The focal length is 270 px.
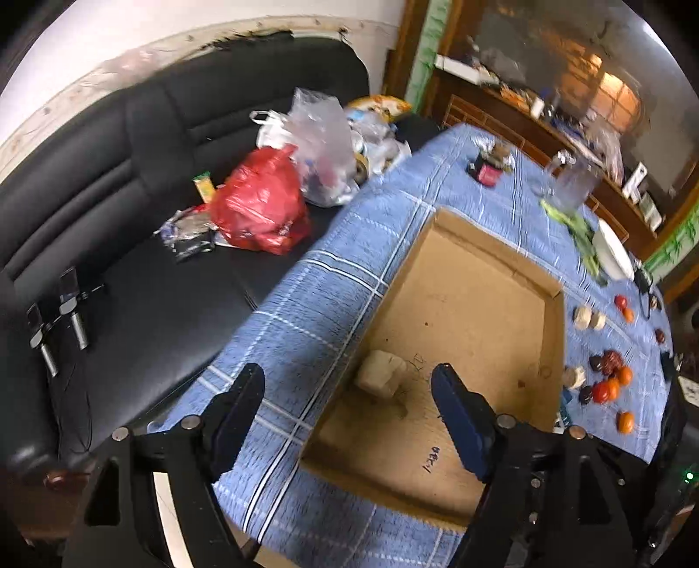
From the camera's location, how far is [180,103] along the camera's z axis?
0.544 metres

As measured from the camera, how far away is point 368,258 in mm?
278

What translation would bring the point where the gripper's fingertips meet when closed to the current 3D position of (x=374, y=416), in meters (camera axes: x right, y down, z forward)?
(0.021, 0.064, 0.071)

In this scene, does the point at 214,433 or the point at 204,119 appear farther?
the point at 204,119

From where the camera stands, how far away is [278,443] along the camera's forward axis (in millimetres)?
172

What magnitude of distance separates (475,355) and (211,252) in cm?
66.6

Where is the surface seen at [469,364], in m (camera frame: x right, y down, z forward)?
(0.118, 0.068, 0.236)

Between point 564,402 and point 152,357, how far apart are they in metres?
0.776

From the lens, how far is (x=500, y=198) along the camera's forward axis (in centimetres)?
40.7

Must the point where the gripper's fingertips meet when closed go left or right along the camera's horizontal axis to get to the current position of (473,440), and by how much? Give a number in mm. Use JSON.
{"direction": "right", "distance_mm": 39}

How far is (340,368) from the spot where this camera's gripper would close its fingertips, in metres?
0.090

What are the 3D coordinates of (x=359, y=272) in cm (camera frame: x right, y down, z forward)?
(1.1, -2.2, 26.7)

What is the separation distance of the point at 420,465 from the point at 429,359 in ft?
0.319

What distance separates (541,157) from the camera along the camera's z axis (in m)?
0.745

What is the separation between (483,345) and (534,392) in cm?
8.8

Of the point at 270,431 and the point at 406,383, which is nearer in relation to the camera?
the point at 270,431

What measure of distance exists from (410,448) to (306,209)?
63.4 cm

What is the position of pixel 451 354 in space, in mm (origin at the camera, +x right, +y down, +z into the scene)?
(99, 57, 239)

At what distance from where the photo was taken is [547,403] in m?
0.204

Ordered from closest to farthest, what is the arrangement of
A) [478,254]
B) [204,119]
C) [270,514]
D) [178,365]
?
[270,514] → [478,254] → [178,365] → [204,119]

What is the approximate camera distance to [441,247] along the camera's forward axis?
0.313 metres

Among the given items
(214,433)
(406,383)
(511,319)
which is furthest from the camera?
(511,319)

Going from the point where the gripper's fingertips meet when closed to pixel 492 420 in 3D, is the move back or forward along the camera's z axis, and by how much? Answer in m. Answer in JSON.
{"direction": "back", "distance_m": 0.059}

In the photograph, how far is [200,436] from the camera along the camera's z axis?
0.065 m

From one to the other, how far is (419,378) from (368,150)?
0.856 m

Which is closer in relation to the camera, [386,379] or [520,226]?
[386,379]

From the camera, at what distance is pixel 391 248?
291mm
